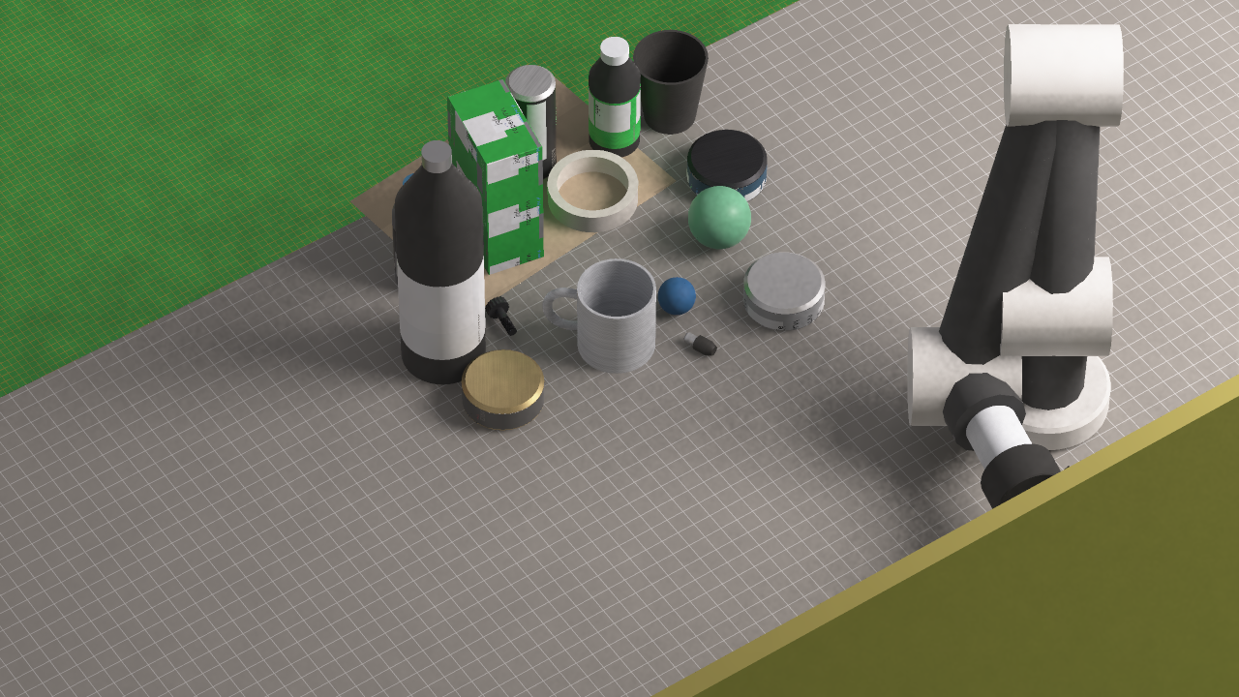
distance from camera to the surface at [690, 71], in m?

The surface at [690, 71] sits 5.70 meters from the camera.

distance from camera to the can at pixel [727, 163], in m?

The can at pixel [727, 163] sits 5.63 meters from the camera.

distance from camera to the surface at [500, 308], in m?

The surface at [500, 308] sits 5.52 meters from the camera.

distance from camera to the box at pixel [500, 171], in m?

The box at pixel [500, 171] sits 5.46 meters from the camera.

